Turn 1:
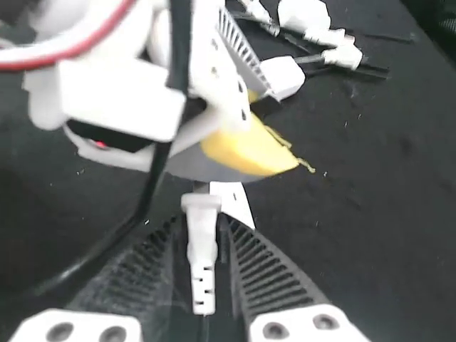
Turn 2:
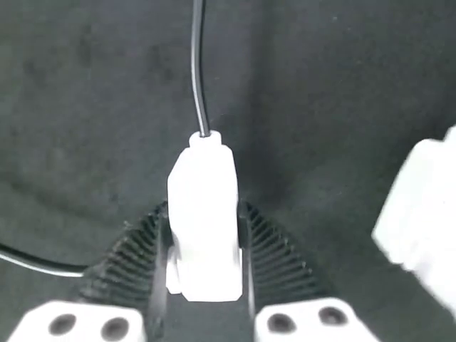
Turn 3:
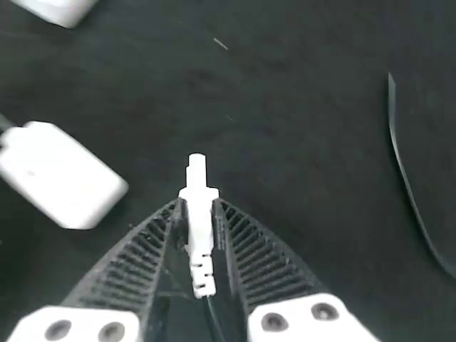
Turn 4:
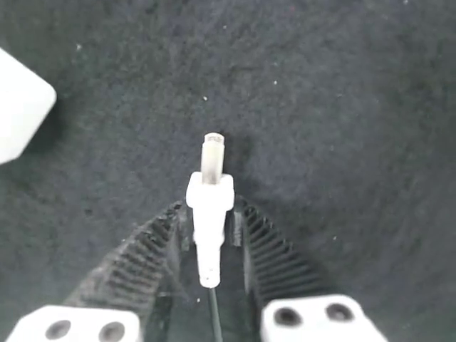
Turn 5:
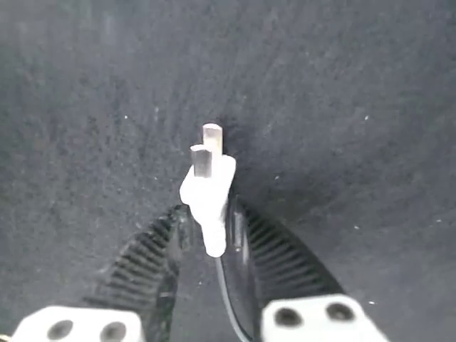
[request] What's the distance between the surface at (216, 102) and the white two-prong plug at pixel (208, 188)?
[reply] 3 cm
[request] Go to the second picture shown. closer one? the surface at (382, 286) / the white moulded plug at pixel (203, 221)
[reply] The white moulded plug at pixel (203, 221)
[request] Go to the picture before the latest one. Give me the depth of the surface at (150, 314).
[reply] 8 cm
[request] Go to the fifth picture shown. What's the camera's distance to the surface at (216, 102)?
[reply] 10 cm
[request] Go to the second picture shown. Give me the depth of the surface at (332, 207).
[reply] 14 cm
